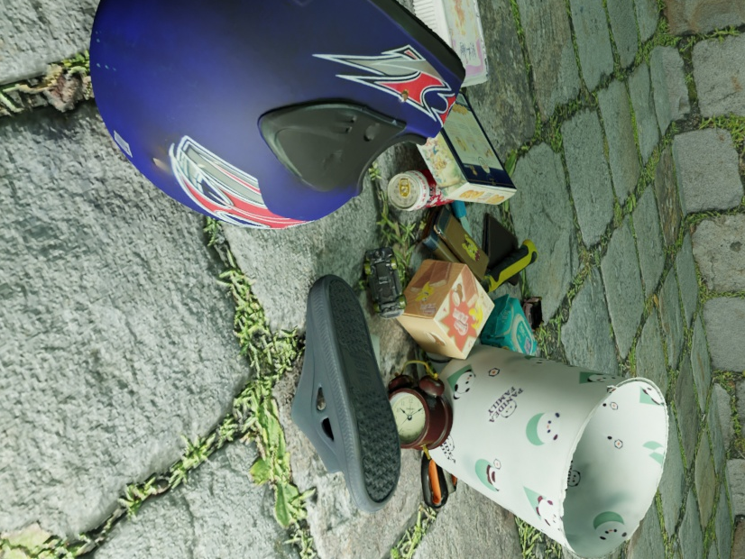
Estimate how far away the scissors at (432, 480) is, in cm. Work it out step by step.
Edges: (430, 353), (441, 507)
Actual size across the view ≈ 21.2 cm
Size in the image = √((441 - 430)² + (507 - 353)²) = 154 px
Focal length ≈ 830 px
Distance from the camera = focal length · actual size / size in the image = 830 · 21.2 / 154 = 114.3 cm
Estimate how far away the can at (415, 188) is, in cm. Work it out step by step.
Edges: (387, 183), (452, 201)
Actual size across the view ≈ 9.4 cm
Size in the image = √((452 - 387)² + (201 - 183)²) = 67 px
Distance from the camera = focal length · actual size / size in the image = 830 · 9.4 / 67 = 116.4 cm
